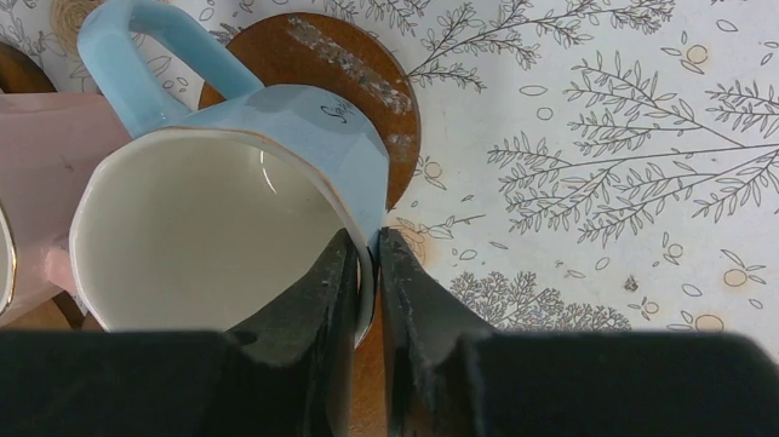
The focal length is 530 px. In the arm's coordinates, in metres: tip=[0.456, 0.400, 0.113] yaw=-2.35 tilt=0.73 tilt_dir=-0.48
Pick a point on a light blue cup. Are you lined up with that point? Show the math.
Light blue cup: at (217, 199)
Spot straight below the gripper: (427, 178)
Error right in the image: about -0.054 m
Error up in the image: about 0.007 m (as if seen from straight overhead; perspective puts the point's pixel below the landing spot)
Image right, in the arm's axes = (cos(yaw), sin(yaw)) = (cos(-2.35), sin(-2.35)) = (-0.703, -0.711)
Image up, in the arm's axes = (-sin(yaw), cos(yaw)) = (0.711, -0.703)
Move = error right * image right + error up * image up = -0.054 * (-0.703, -0.711) + 0.007 * (0.711, -0.703) = (0.043, 0.033) m
New position = tip + move = (0.456, 0.400) + (0.043, 0.033) = (0.499, 0.433) m
Length of the move = sqrt(0.043^2 + 0.033^2) = 0.054 m
Lined up (within 0.02 m)? 0.054 >= 0.02, so no
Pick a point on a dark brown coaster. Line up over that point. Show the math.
Dark brown coaster: at (299, 47)
Spot straight below the gripper: (427, 178)
Error right in the image: about -0.055 m
Error up in the image: about 0.060 m
Image right, in the arm's axes = (cos(yaw), sin(yaw)) = (cos(-2.35), sin(-2.35)) = (-0.703, -0.711)
Image up, in the arm's axes = (-sin(yaw), cos(yaw)) = (0.711, -0.703)
Move = error right * image right + error up * image up = -0.055 * (-0.703, -0.711) + 0.060 * (0.711, -0.703) = (0.081, -0.003) m
New position = tip + move = (0.456, 0.400) + (0.081, -0.003) = (0.537, 0.397) m
Length of the move = sqrt(0.081^2 + (-0.003)^2) = 0.081 m
Lined up to begin with (within 0.02 m)? 0.081 >= 0.02, so no
